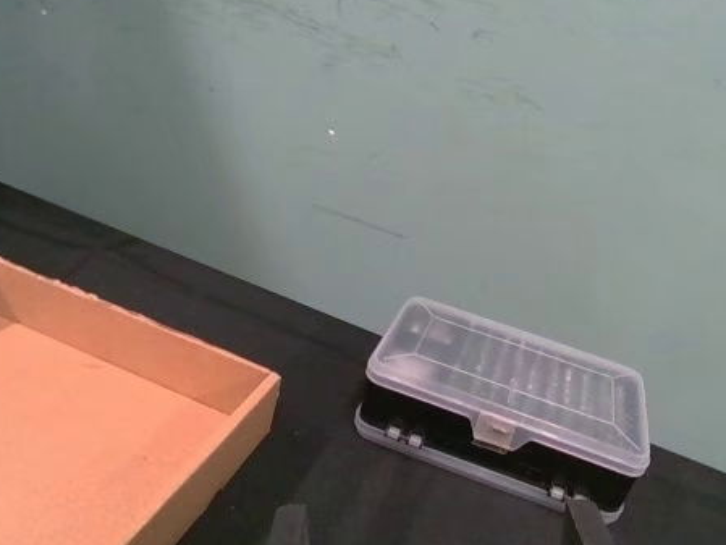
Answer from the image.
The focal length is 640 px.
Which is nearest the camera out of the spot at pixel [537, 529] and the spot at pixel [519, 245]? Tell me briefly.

Looks like the spot at pixel [537, 529].

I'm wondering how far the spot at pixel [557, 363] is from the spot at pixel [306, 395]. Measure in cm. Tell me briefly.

About 15.1 centimetres, straight-line.

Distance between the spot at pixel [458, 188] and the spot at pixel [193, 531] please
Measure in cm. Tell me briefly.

Looks like 46.8 centimetres.

